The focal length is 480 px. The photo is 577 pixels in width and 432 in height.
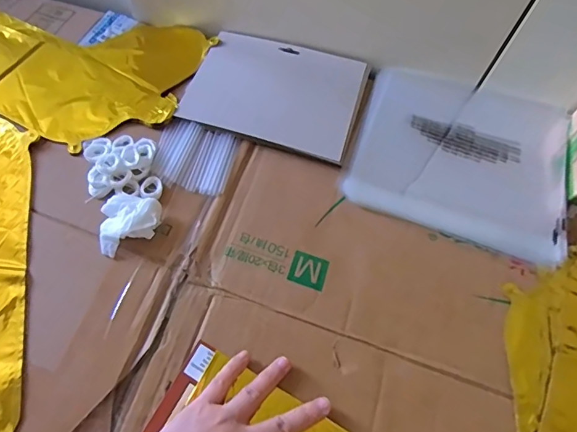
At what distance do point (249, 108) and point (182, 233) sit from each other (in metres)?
0.19

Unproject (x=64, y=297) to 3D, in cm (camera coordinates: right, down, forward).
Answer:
(-21.0, 7.7, 41.9)

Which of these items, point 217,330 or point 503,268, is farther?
point 503,268

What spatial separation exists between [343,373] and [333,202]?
171 mm

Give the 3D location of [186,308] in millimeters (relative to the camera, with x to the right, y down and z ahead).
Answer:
(-96, 85, 435)

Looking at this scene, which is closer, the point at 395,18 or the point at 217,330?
the point at 217,330

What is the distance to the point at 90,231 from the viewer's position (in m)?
0.46

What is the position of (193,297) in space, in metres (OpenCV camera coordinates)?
(-0.090, 0.076, 0.442)

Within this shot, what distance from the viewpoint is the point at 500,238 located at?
524mm

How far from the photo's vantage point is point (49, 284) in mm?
422

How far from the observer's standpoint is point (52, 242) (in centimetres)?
44.2

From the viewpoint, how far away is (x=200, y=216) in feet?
1.59

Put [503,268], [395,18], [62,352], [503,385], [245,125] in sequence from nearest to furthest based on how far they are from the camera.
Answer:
[62,352] → [503,385] → [503,268] → [245,125] → [395,18]

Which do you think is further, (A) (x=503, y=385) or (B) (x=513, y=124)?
(B) (x=513, y=124)

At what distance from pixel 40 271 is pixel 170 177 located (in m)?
0.16

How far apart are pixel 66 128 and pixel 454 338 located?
450 millimetres

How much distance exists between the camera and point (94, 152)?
492 mm

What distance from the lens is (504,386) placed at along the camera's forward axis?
446 mm

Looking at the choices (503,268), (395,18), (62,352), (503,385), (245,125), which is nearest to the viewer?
(62,352)

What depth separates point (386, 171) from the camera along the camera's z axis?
0.54 meters

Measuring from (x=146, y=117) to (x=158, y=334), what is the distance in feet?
0.83

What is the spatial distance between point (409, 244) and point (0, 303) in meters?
0.40

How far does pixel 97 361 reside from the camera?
39.8cm
